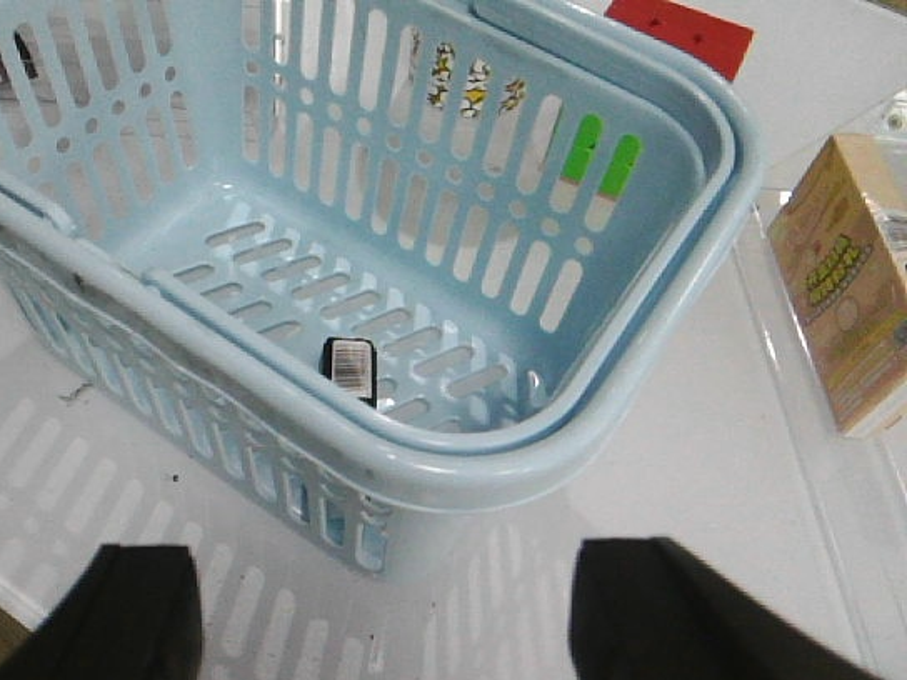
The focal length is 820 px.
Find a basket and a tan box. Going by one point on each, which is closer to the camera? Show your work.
Basket: at (494, 190), depth ≈ 40.9 cm
Tan box: at (837, 237), depth ≈ 46.4 cm
Comparison: 40.9 < 46.4
Closer: basket
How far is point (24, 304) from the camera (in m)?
0.40
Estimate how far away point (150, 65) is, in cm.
42.9
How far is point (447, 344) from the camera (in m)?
0.47
